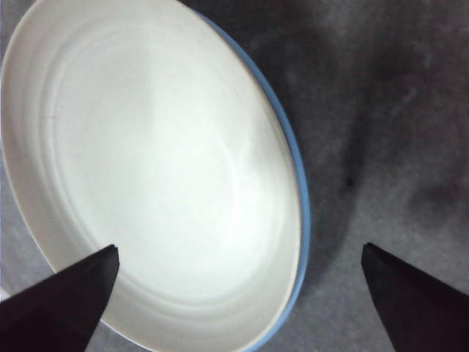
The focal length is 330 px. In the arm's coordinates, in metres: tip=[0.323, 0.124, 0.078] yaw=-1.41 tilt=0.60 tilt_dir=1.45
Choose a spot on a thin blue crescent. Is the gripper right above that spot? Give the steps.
Thin blue crescent: at (305, 209)
Going straight down, the gripper lands at: (291, 221)
Offset right in the image ~ 0.007 m
Offset up in the image ~ 0.007 m
Image right, in the arm's axes = (cos(yaw), sin(yaw)) = (cos(-1.41), sin(-1.41)) = (0.160, -0.987)
Image up, in the arm's axes = (-sin(yaw), cos(yaw)) = (0.987, 0.160)
Move = offset right * image right + offset up * image up = 0.007 * (0.160, -0.987) + 0.007 * (0.987, 0.160) = (0.008, -0.006) m
Target = tip + move = (0.323, 0.124) + (0.008, -0.006) = (0.331, 0.118) m
Length of the move = sqrt(0.008**2 + (-0.006)**2) = 0.010 m
Lined up (within 0.02 m)? 0.010 < 0.02, so yes
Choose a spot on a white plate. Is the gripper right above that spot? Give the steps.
White plate: at (154, 169)
Going straight down, the gripper lands at: (291, 221)
Offset right in the image ~ -0.091 m
Offset up in the image ~ 0.015 m
Image right, in the arm's axes = (cos(yaw), sin(yaw)) = (cos(-1.41), sin(-1.41)) = (0.160, -0.987)
Image up, in the arm's axes = (-sin(yaw), cos(yaw)) = (0.987, 0.160)
Move = offset right * image right + offset up * image up = -0.091 * (0.160, -0.987) + 0.015 * (0.987, 0.160) = (0.000, 0.092) m
Target = tip + move = (0.323, 0.124) + (0.000, 0.092) = (0.323, 0.216) m
Length of the move = sqrt(0.000**2 + 0.092**2) = 0.092 m
Lined up (within 0.02 m)? 0.092 >= 0.02, so no
